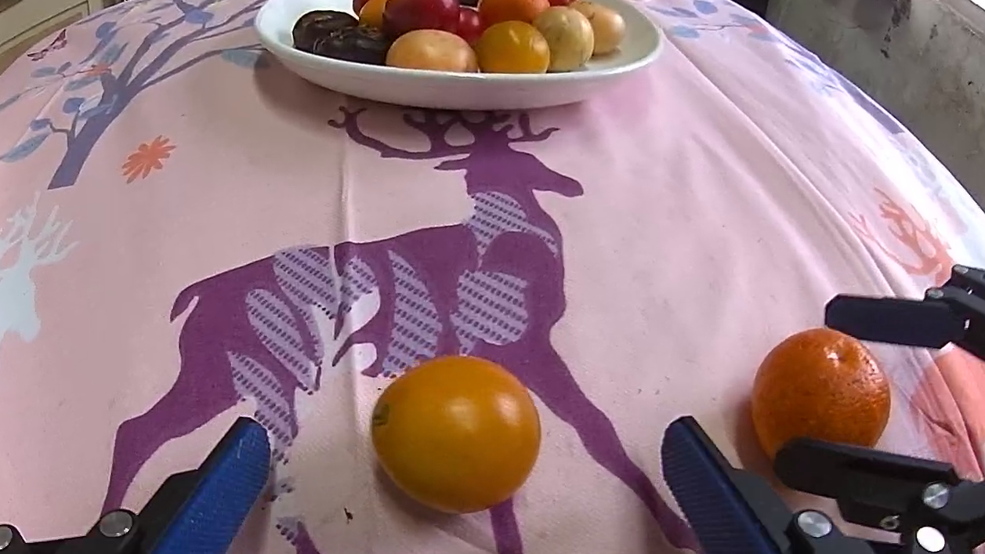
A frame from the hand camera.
Q: In the camera view, does sliding the mandarin @ <821, 392> toward the smooth yellow-orange fruit @ <455, 433> mean moving it left or right?
A: left
Q: Using column numbers that increase to the right, is the column of the mandarin @ <821, 392> the bigger number compared with the smooth yellow-orange fruit @ <455, 433>?
A: yes
